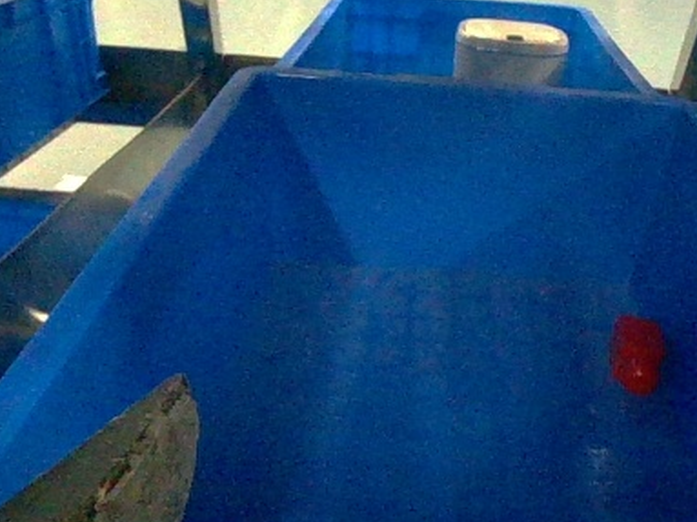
tcp to the red block along the approach axis, how far
Measure in centimetres.
Still 33.6 cm.

Is the red block positioned to the left or right of the gripper in this frame?
Right, that's it.

